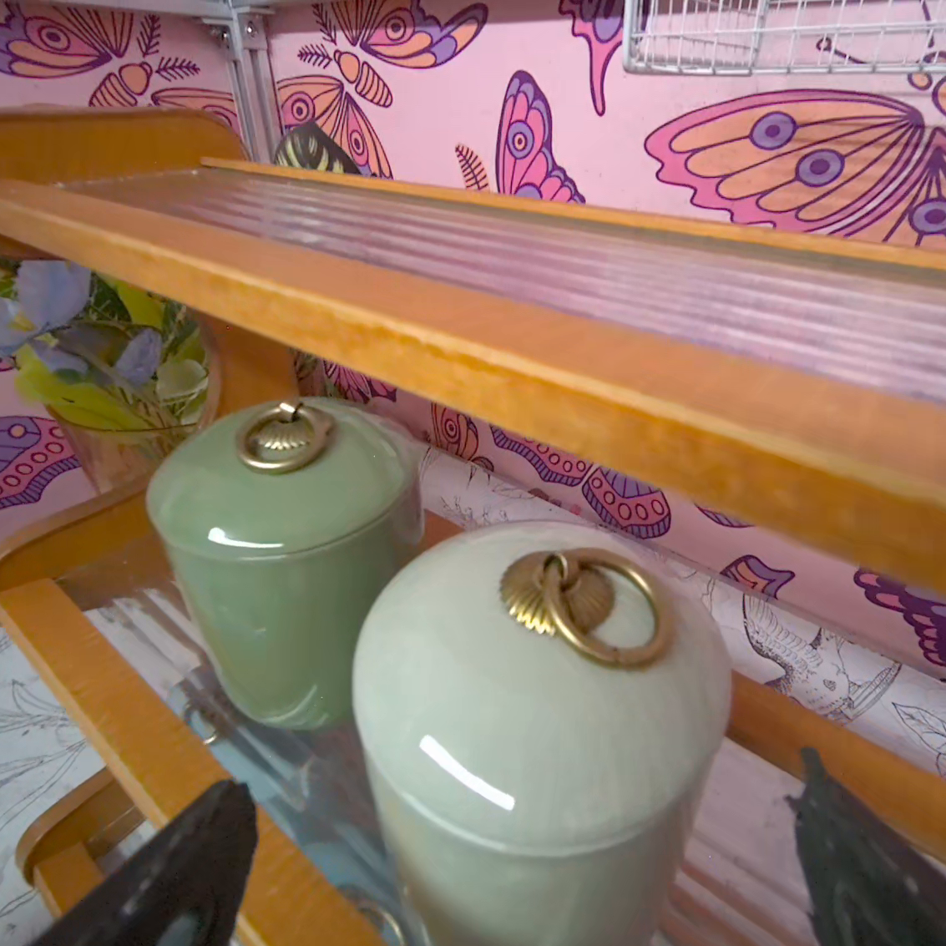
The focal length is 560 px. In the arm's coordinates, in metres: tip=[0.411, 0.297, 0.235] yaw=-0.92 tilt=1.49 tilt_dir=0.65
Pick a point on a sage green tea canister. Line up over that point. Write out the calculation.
Sage green tea canister: pixel (285, 506)
Where the gripper would land: (523, 813)
Gap right in the picture ≈ -0.062 m
Gap up in the picture ≈ 0.067 m
Picture right, in the arm's axes = (cos(yaw), sin(yaw)) = (cos(-0.92), sin(-0.92)) = (0.606, -0.796)
Picture up, in the arm's axes = (-sin(yaw), cos(yaw)) = (0.796, 0.606)
Move = gap right × picture right + gap up × picture up = -0.062 × (0.606, -0.796) + 0.067 × (0.796, 0.606) = (0.016, 0.090) m
Target = tip + move = (0.411, 0.297) + (0.016, 0.090) = (0.427, 0.387) m
Length of the move = √(0.016² + 0.090²) = 0.091 m
Lined up before the move (within 0.02 m)? 0.091 ≥ 0.02, so no
